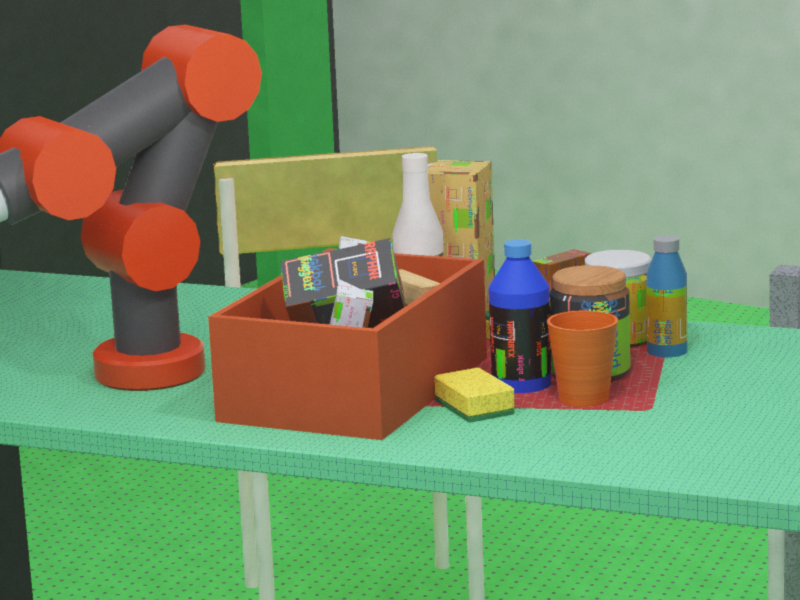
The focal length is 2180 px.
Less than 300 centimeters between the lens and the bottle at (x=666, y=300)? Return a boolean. true
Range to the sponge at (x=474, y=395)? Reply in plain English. The picture puts the sponge at (x=474, y=395) at a depth of 234 centimeters.
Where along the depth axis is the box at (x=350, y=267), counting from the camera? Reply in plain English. Seen from the camera, the box at (x=350, y=267) lies at a depth of 238 centimeters.
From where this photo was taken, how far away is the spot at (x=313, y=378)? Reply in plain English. The spot at (x=313, y=378) appears at a camera distance of 231 centimeters.
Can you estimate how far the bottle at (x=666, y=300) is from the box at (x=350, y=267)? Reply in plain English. From the box at (x=350, y=267) to the bottle at (x=666, y=300) it is 39 centimeters.
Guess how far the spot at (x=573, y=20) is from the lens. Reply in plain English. The spot at (x=573, y=20) lies at roughly 614 centimeters from the camera.
